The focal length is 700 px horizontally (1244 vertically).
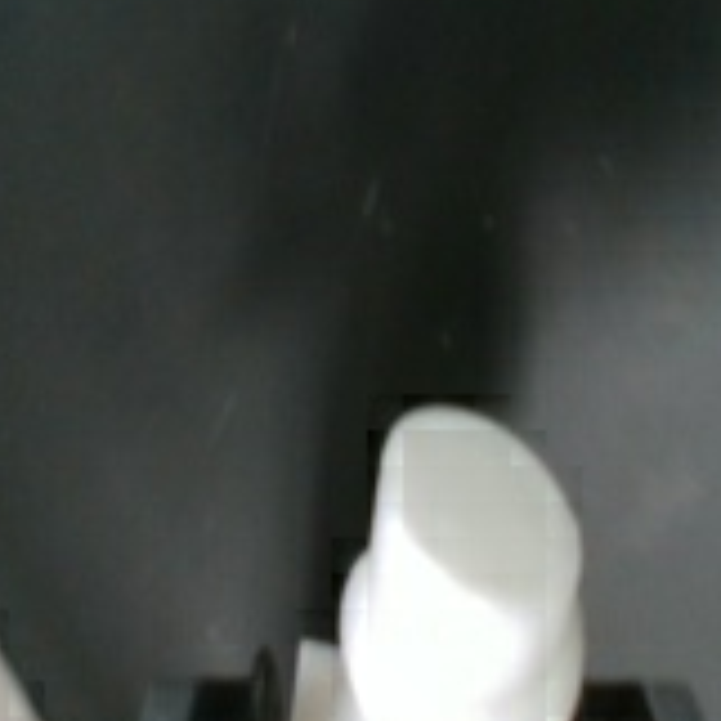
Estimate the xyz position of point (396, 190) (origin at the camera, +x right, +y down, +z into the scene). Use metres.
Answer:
(0.005, -0.012, 0.090)

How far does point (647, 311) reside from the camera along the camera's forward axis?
0.095 metres

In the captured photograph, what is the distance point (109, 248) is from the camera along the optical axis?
9.2cm

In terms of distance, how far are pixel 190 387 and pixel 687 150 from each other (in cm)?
6.7

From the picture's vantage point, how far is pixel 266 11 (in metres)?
0.084

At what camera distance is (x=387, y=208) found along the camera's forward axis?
0.297 ft

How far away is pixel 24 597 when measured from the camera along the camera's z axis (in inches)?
4.23

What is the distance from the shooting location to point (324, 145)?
88mm

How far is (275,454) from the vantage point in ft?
0.331

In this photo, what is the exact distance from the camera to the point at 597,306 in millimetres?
95

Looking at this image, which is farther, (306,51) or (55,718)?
(55,718)

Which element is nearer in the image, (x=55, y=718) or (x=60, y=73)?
(x=60, y=73)

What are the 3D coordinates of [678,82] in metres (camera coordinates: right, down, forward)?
(0.039, -0.019, 0.086)

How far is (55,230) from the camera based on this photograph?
0.091m

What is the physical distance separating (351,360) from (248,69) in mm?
26

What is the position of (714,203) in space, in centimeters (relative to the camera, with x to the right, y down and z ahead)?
(4.6, -1.1, 9.1)

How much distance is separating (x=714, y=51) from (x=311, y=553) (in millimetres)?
66

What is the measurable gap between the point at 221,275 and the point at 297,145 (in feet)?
0.048

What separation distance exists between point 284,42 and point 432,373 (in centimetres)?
3.2

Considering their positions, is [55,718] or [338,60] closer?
[338,60]
